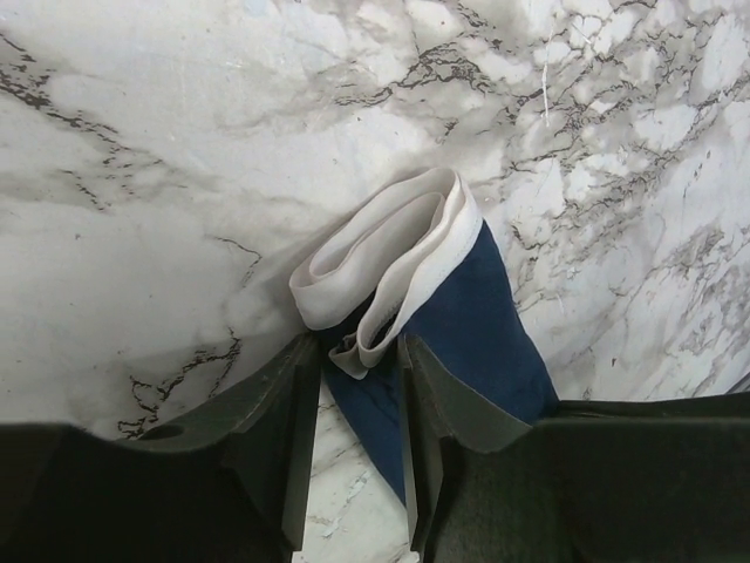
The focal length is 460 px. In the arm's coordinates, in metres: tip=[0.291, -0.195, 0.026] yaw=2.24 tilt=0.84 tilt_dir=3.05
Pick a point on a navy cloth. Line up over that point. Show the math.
Navy cloth: pixel (470, 325)
Going straight down, the gripper lands at: (358, 345)
Gap right in the image ≈ 0.059 m
Gap up in the image ≈ -0.010 m (measured parallel to the ground, though from here the point appears above the landing spot)
Image right, in the arm's axes = (cos(yaw), sin(yaw)) = (cos(2.24), sin(2.24)) = (-0.620, 0.784)
Image up, in the arm's axes = (-sin(yaw), cos(yaw)) = (-0.784, -0.620)
Move = gap right * image right + gap up * image up = 0.059 * (-0.620, 0.784) + (-0.010) * (-0.784, -0.620) = (-0.029, 0.052) m
Goal = tip + move = (0.291, -0.195) + (-0.029, 0.052) = (0.262, -0.143) m
Distance to move = sqrt((-0.029)^2 + 0.052^2) = 0.060 m
Lined up before moving (within 0.02 m)? 0.060 >= 0.02, so no
